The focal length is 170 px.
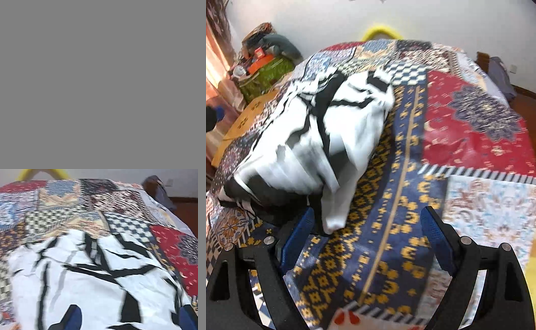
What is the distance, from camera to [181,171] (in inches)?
62.36

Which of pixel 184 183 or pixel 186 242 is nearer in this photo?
pixel 186 242

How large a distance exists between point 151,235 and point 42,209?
1.231 ft

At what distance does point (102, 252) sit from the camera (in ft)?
0.982

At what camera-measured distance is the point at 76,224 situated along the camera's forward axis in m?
0.454

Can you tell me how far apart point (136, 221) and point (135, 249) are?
0.132 m

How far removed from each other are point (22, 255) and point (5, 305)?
99mm

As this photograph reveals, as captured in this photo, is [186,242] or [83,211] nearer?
[186,242]

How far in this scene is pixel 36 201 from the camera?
60.7 centimetres

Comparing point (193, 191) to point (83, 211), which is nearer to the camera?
point (83, 211)

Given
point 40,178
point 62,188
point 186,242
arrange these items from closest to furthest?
point 186,242
point 62,188
point 40,178

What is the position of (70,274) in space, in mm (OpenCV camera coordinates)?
(-45, 37, 260)

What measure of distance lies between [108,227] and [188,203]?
76.28 inches

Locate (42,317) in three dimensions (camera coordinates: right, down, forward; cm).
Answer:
(-8.4, 9.4, 22.1)

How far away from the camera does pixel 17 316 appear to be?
0.760 ft

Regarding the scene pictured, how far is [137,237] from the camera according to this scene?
1.260ft

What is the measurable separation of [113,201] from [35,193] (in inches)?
12.38

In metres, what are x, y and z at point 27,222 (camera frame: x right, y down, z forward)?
(-0.229, -0.087, 0.506)

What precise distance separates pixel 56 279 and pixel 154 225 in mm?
274

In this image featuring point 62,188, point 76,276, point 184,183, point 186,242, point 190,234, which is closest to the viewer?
point 76,276

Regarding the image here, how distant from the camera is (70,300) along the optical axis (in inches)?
9.28

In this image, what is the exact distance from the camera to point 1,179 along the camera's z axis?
1190 mm

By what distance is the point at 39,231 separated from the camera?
19.65 inches
